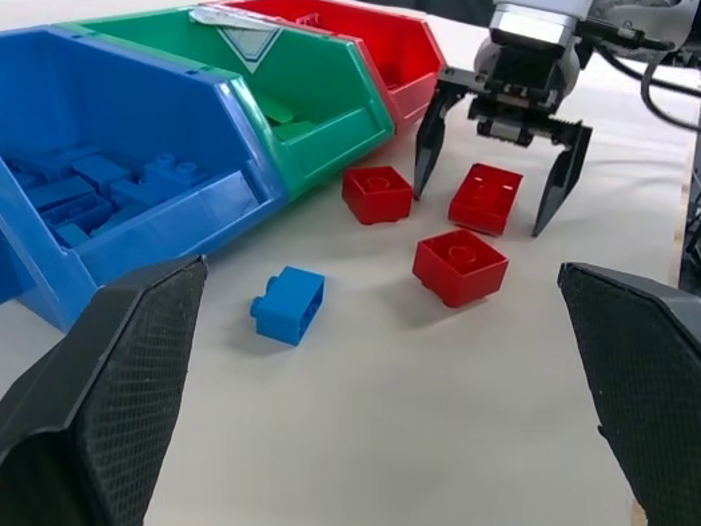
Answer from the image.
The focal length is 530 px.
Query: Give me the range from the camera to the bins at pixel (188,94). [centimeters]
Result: 25.5 cm.
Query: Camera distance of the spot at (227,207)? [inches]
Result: Around 9.2 in.
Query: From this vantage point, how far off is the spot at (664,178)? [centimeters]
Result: Approximately 39.8 cm.
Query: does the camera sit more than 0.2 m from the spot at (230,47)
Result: Yep.
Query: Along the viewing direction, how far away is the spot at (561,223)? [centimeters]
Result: It's 32.9 cm away.
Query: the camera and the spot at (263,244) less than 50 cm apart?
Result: Yep.
